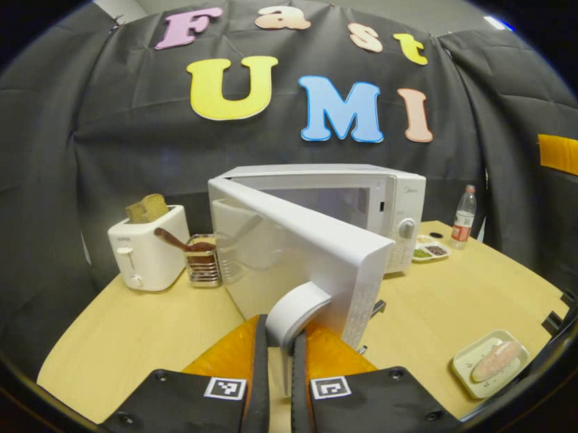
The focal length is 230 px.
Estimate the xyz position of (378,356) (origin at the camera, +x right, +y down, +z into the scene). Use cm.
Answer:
(14.7, 25.2, 26.7)

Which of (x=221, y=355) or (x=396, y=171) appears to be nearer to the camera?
(x=221, y=355)

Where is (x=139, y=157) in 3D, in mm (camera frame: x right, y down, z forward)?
(-557, -256, 670)

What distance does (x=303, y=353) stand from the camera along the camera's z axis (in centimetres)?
9.1

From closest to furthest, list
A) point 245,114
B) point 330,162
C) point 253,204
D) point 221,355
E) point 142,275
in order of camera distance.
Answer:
point 221,355 < point 253,204 < point 142,275 < point 245,114 < point 330,162

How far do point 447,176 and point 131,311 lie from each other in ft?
4.59

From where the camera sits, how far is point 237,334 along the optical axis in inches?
4.37

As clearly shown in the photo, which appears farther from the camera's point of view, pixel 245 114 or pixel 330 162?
pixel 330 162

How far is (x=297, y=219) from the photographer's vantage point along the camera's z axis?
0.498 feet

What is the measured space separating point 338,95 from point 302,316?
37.21 inches

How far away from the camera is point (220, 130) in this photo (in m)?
0.73

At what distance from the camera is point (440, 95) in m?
0.83

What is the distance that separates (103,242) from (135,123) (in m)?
0.57

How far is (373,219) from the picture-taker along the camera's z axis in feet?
1.57

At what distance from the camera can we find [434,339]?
0.28 m

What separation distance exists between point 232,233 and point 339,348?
215 millimetres

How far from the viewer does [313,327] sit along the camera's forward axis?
121 millimetres

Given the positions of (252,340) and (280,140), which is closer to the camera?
(252,340)

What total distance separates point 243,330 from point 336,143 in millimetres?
871

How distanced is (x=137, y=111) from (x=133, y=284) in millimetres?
707

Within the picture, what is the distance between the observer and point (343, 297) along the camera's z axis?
0.11 metres

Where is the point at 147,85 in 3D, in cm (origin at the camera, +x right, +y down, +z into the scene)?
(-54.4, -59.1, 59.3)

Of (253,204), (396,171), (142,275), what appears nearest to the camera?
(253,204)
